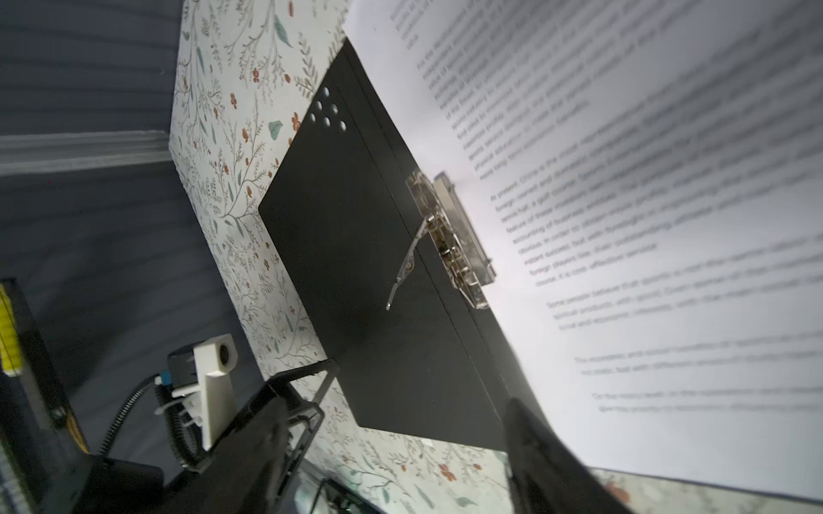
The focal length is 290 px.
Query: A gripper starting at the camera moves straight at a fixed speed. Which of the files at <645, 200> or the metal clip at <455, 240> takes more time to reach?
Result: the metal clip
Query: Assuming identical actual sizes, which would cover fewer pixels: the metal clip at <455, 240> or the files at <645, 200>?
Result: the metal clip
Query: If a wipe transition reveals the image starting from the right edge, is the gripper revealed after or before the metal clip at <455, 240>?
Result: after
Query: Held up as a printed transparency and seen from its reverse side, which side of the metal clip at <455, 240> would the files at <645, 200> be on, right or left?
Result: left
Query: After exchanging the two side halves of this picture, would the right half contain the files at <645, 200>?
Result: no
